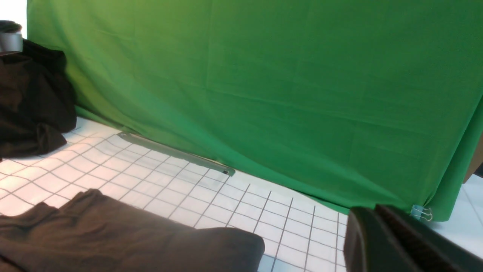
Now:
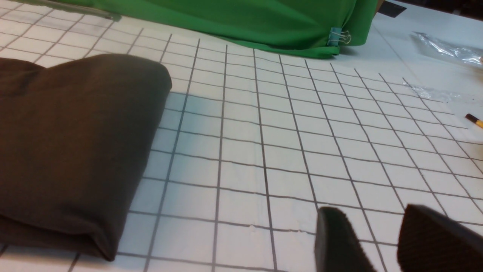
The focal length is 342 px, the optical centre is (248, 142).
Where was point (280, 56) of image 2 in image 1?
hidden
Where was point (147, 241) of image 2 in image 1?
out of view
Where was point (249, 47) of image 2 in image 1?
[334, 210]
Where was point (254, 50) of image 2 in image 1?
[339, 215]
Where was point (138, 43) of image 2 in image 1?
[244, 199]
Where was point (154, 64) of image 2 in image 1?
[253, 237]
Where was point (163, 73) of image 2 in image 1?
[259, 244]
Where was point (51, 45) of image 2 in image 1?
[183, 198]
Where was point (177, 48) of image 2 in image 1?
[273, 207]
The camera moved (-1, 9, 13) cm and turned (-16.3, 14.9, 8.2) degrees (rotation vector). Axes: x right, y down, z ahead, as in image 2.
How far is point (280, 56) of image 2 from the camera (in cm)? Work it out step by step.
In image 1: hidden, so can't triangulate
Depth by eye ≈ 61.7 cm
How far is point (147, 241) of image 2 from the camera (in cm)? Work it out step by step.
In image 1: out of view, so can't triangulate
Depth by eye ≈ 26.4 cm
